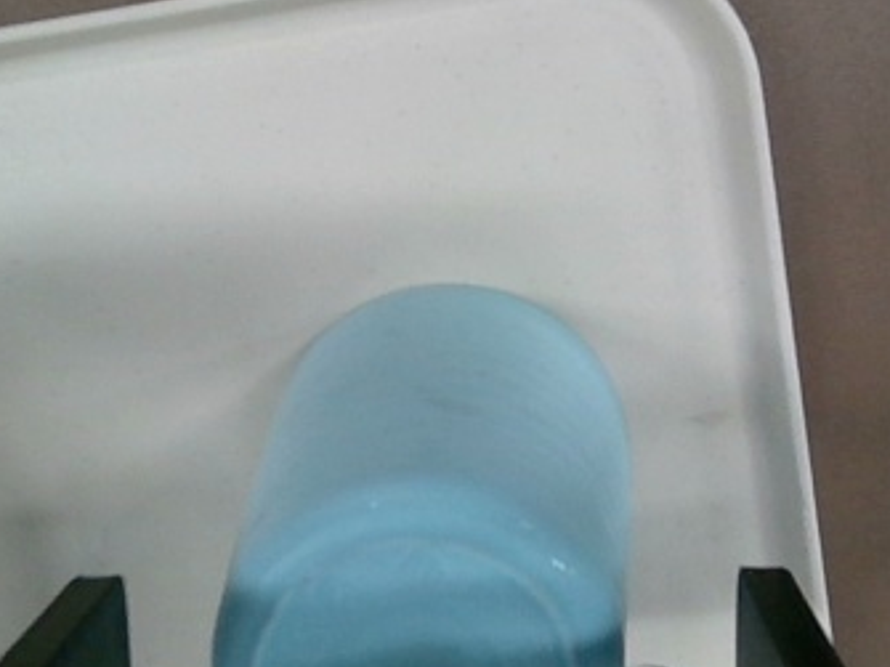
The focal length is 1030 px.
[request] In the gripper's camera frame: up or down to point at the light blue cup seen at 426,564?
[reply] up
